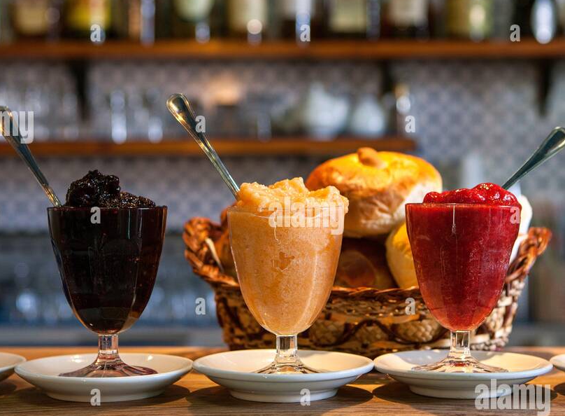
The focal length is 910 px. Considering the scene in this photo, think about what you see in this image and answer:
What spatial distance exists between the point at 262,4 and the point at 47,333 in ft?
4.47

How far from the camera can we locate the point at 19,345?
303cm

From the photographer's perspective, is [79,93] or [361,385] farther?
[79,93]

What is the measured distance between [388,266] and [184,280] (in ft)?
6.48

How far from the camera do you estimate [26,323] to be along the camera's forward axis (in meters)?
3.09

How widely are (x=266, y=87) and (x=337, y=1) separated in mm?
474

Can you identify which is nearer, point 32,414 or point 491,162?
point 32,414

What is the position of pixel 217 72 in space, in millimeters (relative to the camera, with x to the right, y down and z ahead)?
(-252, -522, 3548)

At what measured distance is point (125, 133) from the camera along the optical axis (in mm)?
3299

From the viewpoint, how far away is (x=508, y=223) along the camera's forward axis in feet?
2.99

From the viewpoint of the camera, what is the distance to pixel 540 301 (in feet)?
10.6

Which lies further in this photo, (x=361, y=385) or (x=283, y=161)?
(x=283, y=161)

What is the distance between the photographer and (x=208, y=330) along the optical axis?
9.62ft

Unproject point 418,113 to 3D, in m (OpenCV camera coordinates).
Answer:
(0.53, -0.37, 3.55)

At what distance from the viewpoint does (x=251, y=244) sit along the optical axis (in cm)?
91

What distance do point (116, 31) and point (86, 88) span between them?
0.88 feet

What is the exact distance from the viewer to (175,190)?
359 cm

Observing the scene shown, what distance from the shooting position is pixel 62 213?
900mm

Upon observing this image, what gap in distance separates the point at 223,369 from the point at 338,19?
2.53m

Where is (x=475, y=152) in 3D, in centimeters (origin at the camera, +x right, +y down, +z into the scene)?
(76, -22, 355)

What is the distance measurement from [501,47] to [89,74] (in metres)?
1.54
